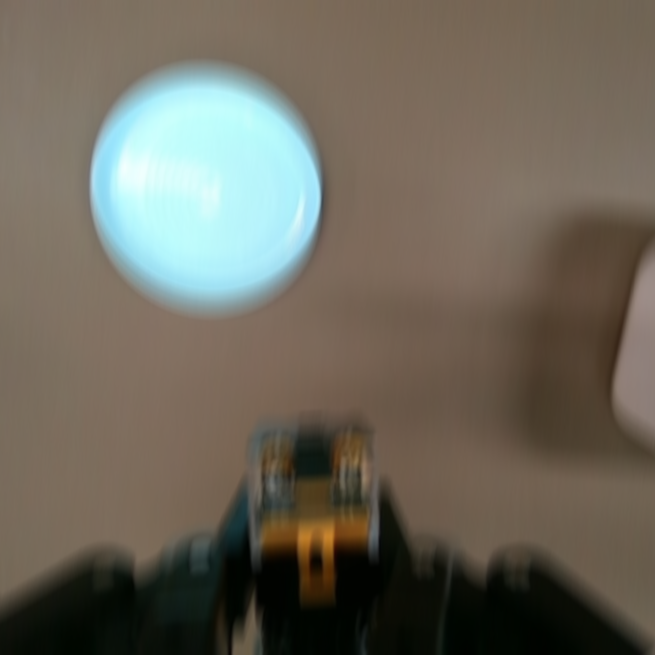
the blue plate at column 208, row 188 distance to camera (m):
0.449
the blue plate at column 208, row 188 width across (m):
0.189
